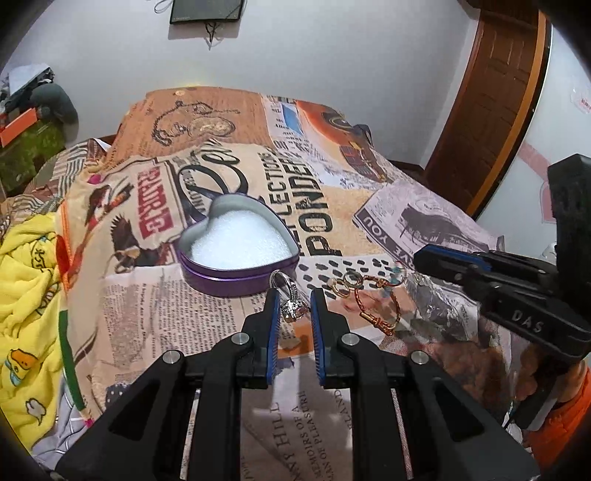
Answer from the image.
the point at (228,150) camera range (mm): 344
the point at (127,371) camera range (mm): 125
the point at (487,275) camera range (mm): 96
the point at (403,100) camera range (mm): 1464
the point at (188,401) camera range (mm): 57
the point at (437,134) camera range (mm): 1730
